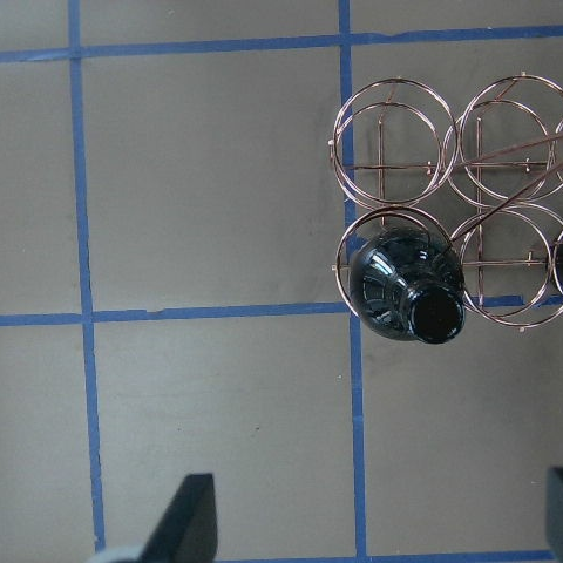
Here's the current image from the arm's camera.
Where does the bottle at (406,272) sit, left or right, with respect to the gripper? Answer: right
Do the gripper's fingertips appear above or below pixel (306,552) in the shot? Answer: above
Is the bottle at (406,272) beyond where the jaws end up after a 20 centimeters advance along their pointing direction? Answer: nope
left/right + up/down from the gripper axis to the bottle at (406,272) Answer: right by 2.6 centimeters, up by 5.0 centimeters
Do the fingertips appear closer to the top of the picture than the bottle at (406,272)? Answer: nope
